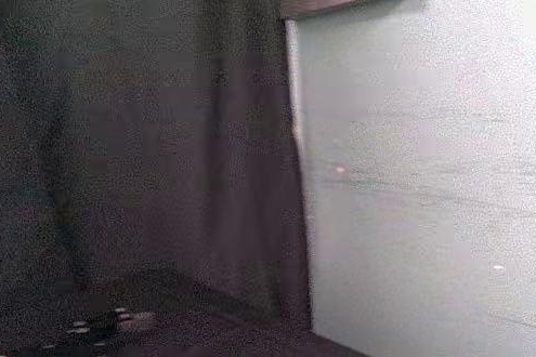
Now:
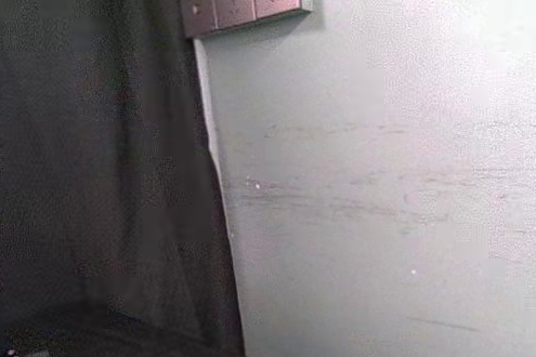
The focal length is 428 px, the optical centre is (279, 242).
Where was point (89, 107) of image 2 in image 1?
[185, 84]
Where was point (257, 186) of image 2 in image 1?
[339, 170]
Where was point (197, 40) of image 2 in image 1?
[291, 21]
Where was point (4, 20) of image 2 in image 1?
[118, 0]
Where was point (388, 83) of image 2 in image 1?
[491, 69]
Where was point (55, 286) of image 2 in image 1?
[144, 252]
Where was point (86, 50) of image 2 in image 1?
[186, 29]
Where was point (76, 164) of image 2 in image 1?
[170, 139]
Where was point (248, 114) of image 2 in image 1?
[337, 96]
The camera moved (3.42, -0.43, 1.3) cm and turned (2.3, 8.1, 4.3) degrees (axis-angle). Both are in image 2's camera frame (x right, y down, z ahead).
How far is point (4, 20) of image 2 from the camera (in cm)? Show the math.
Match in image 1: (118, 0)
Lens distortion: small
Without the rotation = (118, 0) rotated by (-2.3, -8.1, -4.3) degrees = (31, 22)
Parallax in x = 31 - 4 = 27 px
Pixels from centre = 31 - 279 = -248 px
Depth = (focal length * move right - pixels from centre * move ahead) / parallax = (428 * 3.42 - (-248) * 1.3) / 27 = (1463.76 - (-322.4)) / 27 = 1786.16 / 27 = 66.2 cm
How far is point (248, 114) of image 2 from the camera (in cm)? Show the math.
Match in image 1: (337, 96)
Lens distortion: small
Without the rotation = (337, 96) rotated by (-2.3, -8.1, -4.3) degrees = (266, 114)
Parallax in x = 266 - 248 = 18 px
Pixels from centre = 266 - 279 = -13 px
Depth = (focal length * move right - pixels from centre * move ahead) / parallax = (428 * 3.42 - (-13) * 1.3) / 18 = (1463.76 - (-16.9)) / 18 = 1480.66 / 18 = 82.3 cm
